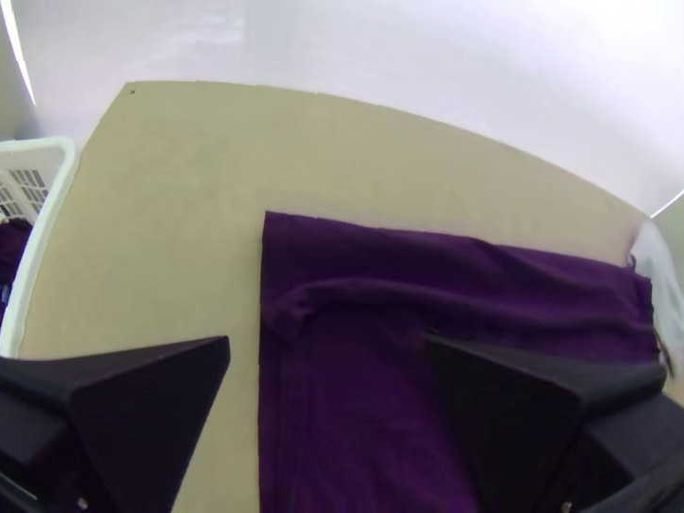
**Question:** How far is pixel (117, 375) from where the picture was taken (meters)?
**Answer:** I'd estimate 0.048 meters.

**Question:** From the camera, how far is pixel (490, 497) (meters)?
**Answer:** Depth: 0.061 meters.

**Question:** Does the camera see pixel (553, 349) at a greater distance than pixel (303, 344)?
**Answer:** Yes

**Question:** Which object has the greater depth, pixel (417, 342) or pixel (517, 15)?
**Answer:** Farther: pixel (517, 15)

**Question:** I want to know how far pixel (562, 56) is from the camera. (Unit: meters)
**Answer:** Close to 0.409 meters.

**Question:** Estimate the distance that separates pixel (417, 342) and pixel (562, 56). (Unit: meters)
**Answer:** That's roughly 0.569 meters.

